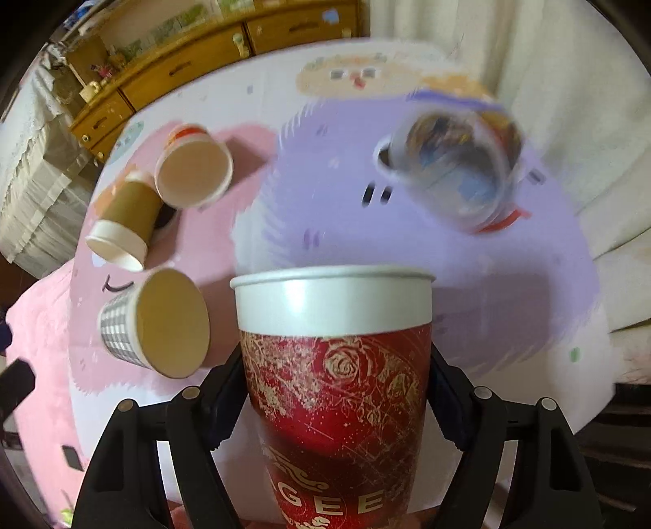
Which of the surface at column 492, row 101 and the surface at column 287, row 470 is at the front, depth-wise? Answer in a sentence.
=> It's the surface at column 287, row 470.
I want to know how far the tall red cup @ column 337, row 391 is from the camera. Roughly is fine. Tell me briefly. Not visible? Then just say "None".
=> Somewhere near 0.07 m.
